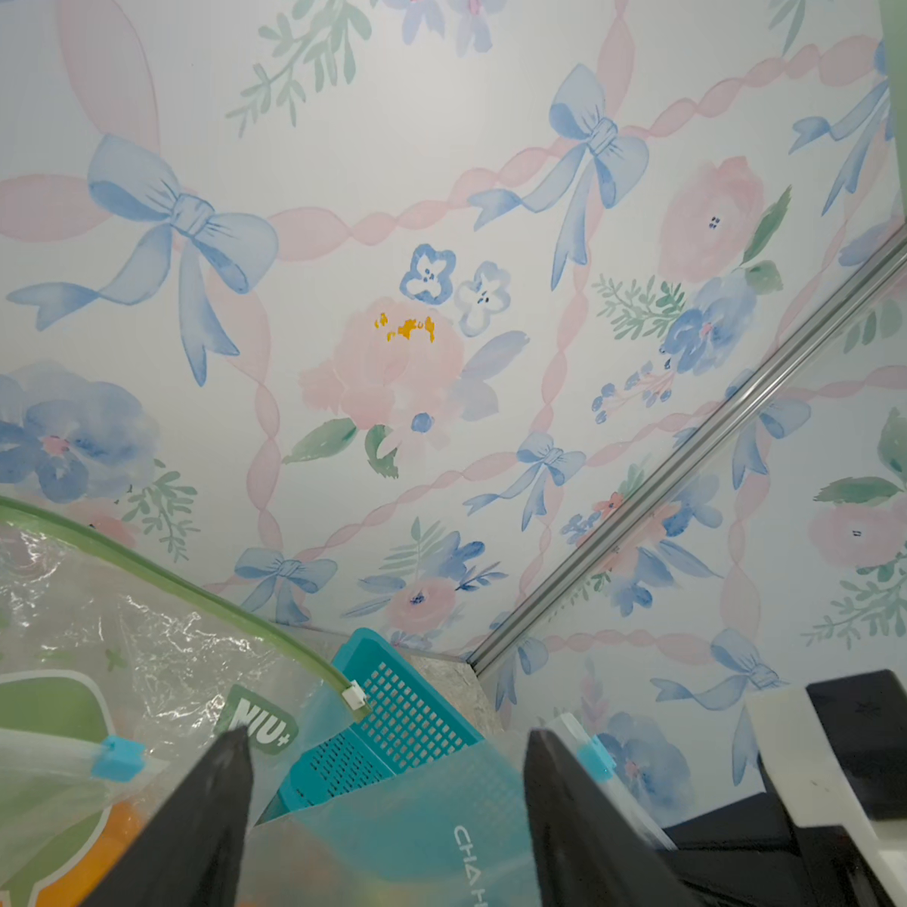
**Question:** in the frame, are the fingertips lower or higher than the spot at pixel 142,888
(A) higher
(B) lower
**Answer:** A

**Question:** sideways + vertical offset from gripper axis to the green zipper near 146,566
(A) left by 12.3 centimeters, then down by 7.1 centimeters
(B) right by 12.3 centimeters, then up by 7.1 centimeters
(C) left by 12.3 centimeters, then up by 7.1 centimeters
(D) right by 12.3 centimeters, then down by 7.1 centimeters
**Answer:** A

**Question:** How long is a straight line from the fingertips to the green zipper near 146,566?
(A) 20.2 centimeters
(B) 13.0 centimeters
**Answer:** A

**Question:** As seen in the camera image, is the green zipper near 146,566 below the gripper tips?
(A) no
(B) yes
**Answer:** A

